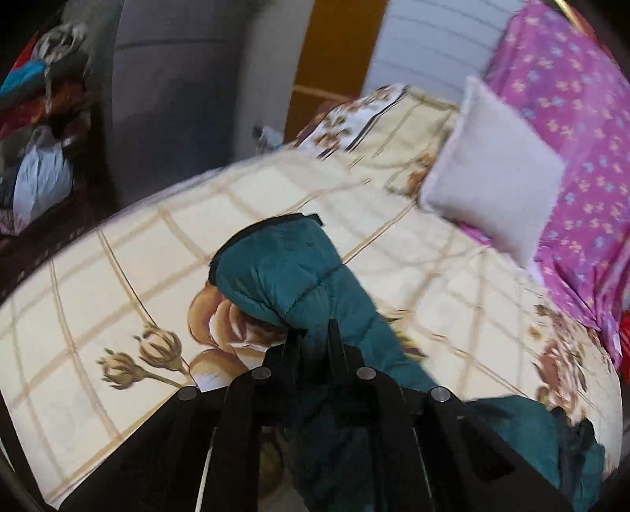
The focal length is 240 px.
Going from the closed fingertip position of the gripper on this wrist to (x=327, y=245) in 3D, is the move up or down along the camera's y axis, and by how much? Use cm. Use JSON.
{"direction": "up", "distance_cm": 4.6}

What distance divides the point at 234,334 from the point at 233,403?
6.01 inches

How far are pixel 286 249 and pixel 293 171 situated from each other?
30.5 cm

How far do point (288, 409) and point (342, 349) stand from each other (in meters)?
0.04

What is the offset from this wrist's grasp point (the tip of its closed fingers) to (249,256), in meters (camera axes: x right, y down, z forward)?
(-0.037, -0.039, 0.004)

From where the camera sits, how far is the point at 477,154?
0.43 meters

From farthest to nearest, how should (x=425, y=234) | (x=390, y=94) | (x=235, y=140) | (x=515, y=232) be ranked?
(x=235, y=140)
(x=390, y=94)
(x=515, y=232)
(x=425, y=234)

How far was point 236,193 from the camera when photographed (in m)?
0.34

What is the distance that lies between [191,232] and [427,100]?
788 mm

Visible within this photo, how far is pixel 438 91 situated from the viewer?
0.64m

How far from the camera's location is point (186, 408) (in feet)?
0.18

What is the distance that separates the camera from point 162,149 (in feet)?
2.56

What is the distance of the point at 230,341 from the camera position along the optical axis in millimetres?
197

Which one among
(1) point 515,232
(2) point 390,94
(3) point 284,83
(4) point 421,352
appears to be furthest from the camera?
(3) point 284,83

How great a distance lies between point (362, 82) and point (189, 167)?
0.87 meters

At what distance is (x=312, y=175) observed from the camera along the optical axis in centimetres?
41.9

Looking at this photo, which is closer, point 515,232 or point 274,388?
point 274,388

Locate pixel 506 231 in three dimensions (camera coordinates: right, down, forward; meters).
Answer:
(0.481, -0.082, 0.468)

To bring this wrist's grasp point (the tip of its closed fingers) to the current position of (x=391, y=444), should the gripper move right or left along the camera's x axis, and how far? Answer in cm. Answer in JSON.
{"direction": "right", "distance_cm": 1.9}

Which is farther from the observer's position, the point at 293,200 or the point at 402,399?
the point at 293,200

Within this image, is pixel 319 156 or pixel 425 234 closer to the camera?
pixel 425 234

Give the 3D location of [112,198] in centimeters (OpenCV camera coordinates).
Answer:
(-82.2, -26.6, 69.4)

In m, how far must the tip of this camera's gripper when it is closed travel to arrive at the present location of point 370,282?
0.17

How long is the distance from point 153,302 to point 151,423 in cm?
19.2

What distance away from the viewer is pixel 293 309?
4.68 inches

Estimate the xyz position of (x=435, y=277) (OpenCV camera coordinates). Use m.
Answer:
(0.171, 0.019, 0.315)

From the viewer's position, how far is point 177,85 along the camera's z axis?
0.62 metres
